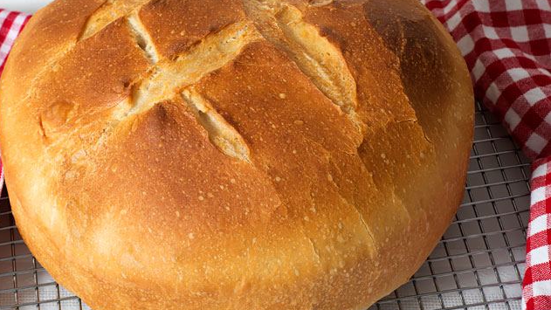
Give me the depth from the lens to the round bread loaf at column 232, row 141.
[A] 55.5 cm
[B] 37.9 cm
[A] 55.5 cm
